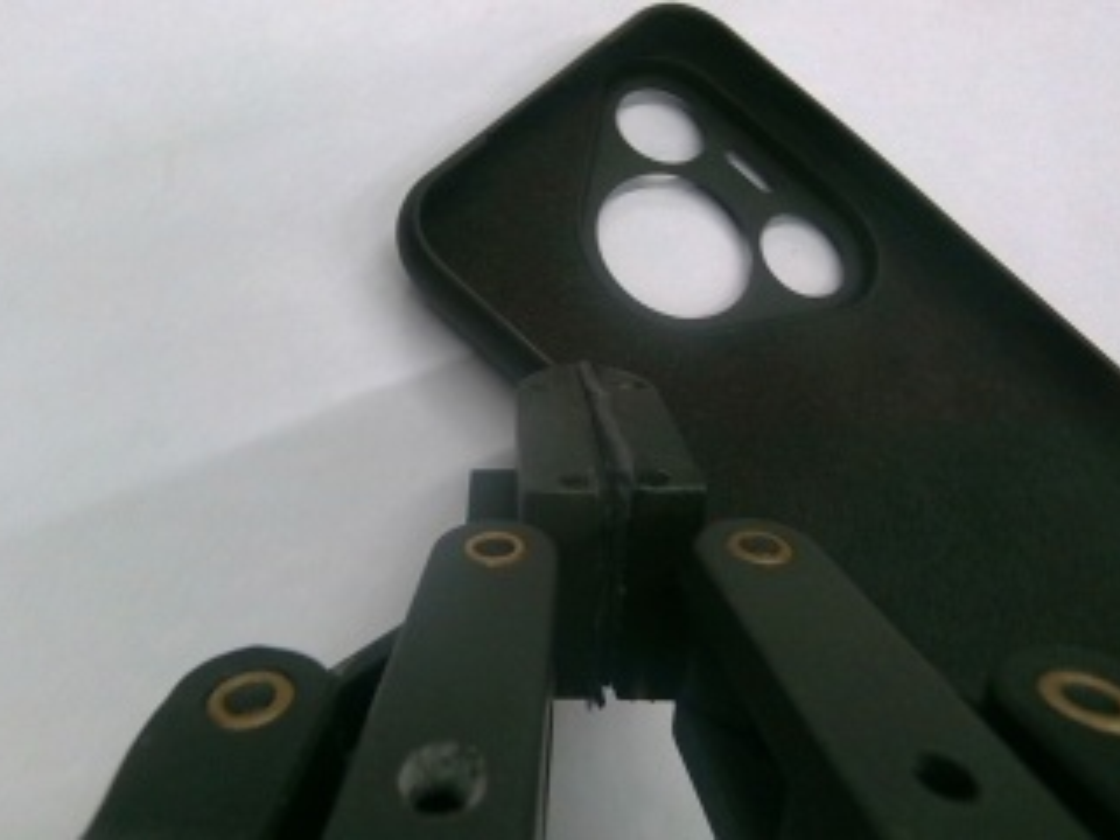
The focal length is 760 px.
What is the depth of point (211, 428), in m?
0.110
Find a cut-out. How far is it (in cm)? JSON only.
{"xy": [677, 253], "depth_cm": 13.0}
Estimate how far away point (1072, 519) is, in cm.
12.5
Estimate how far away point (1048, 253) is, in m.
0.156
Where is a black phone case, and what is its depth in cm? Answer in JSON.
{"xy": [911, 418], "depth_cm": 12.6}
